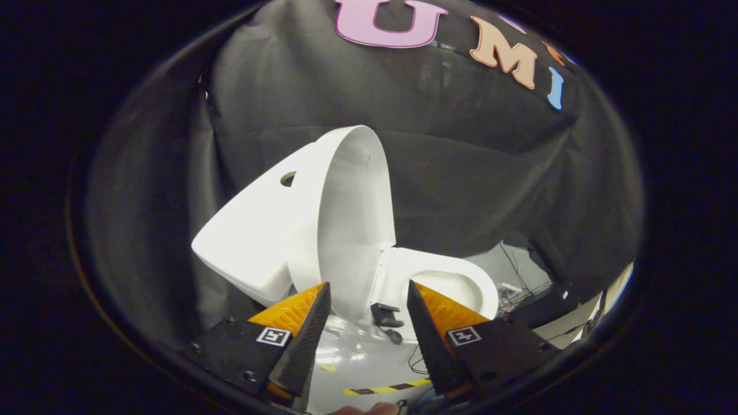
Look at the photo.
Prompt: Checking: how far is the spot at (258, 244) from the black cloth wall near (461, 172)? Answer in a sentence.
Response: The spot at (258, 244) and the black cloth wall near (461, 172) sit about 715 mm from each other.

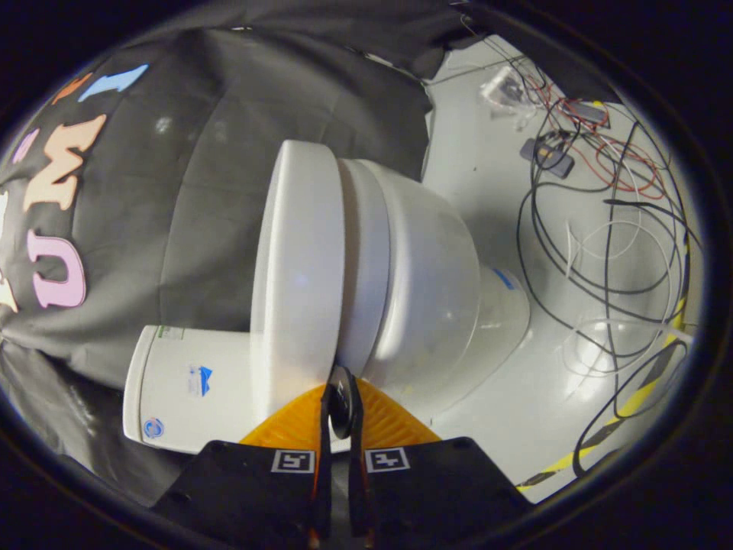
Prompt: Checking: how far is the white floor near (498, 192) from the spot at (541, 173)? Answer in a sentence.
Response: The white floor near (498, 192) and the spot at (541, 173) sit about 123 mm from each other.

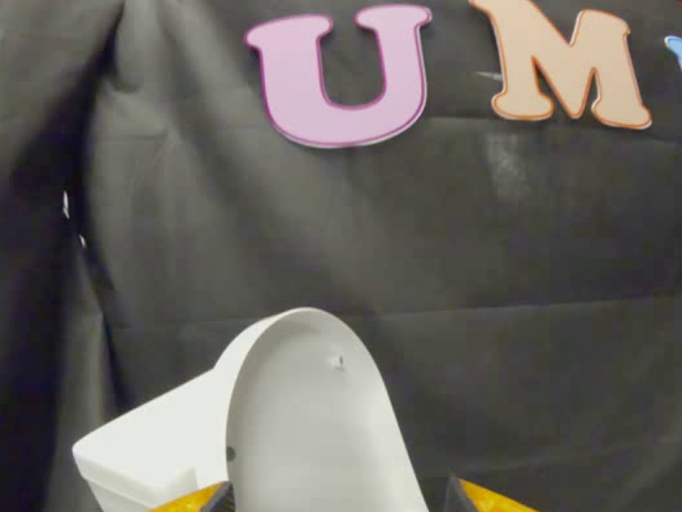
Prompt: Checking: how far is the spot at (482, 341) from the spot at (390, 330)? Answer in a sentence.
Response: The spot at (482, 341) and the spot at (390, 330) sit about 166 mm from each other.

